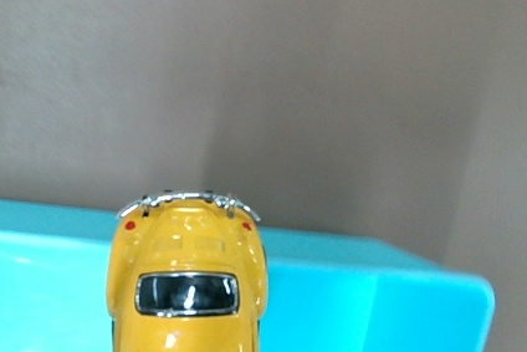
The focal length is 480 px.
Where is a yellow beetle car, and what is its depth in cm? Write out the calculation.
Position in the image: (188, 264)
Edge pixels: (113, 343), (257, 343)
Span in the image = 257 - 113 = 144 px
True span ≈ 3.8 cm
Depth = focal length · true span / span in the image = 480 · 3.8 / 144 = 12.7 cm
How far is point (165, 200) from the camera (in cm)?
13.9
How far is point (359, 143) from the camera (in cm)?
32.2
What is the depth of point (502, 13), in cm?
31.8
